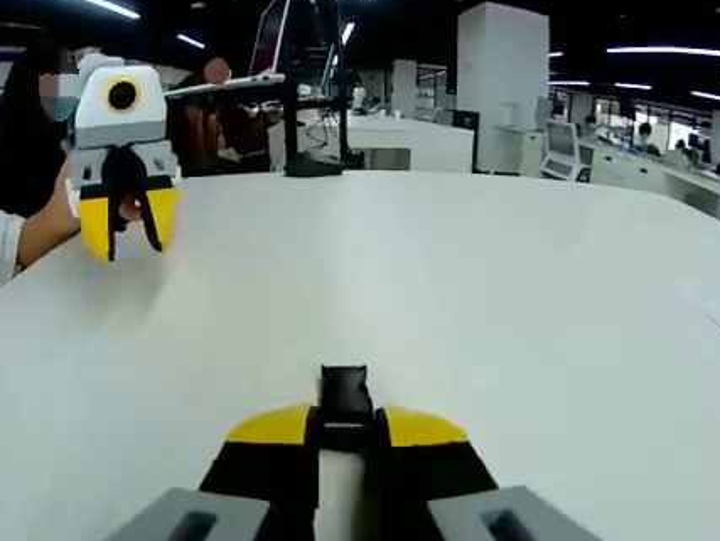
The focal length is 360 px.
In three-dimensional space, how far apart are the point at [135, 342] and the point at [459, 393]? 162 millimetres
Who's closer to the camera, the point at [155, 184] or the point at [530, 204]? The point at [155, 184]
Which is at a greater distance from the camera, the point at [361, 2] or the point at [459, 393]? The point at [361, 2]
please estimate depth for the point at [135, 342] 159 millimetres
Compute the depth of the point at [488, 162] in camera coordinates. 4336 millimetres
